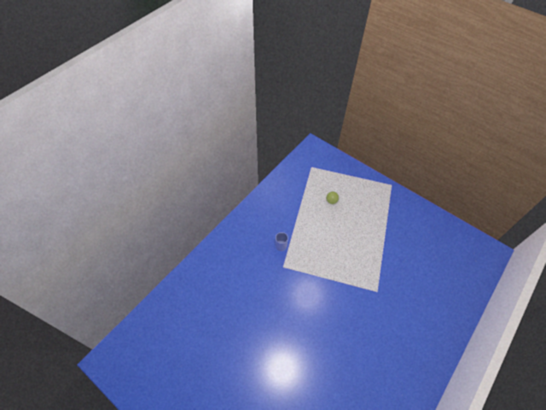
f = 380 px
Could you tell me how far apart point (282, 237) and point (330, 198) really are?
20.7 centimeters
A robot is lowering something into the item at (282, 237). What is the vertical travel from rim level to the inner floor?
5.1 centimeters
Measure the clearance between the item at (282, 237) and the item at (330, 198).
19.7 centimeters
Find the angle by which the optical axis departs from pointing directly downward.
33°
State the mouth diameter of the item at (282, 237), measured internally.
3.5 centimeters
